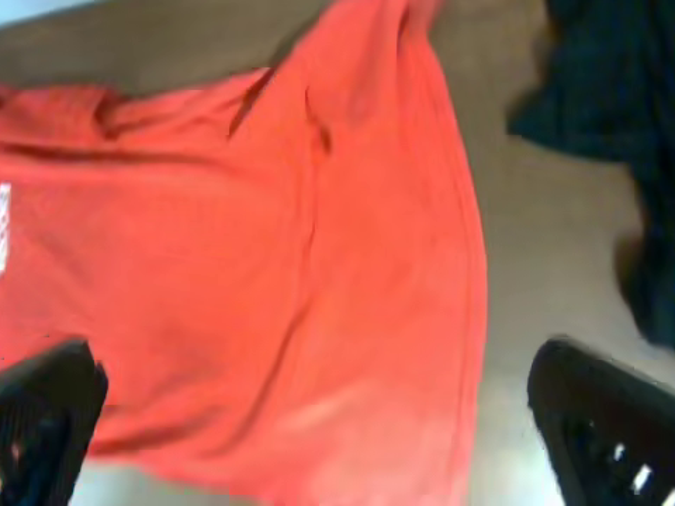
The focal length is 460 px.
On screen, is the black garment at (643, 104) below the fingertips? No.
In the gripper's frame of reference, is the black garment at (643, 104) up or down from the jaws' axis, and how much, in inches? 1.1 inches up.
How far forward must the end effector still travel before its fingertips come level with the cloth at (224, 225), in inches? 13.7 inches.
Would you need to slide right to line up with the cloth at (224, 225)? No.
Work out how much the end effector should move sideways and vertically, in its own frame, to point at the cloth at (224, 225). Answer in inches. 3.6 inches left and 3.6 inches down.
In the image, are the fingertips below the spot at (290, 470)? No.
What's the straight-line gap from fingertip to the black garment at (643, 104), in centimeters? 40.3 centimeters.
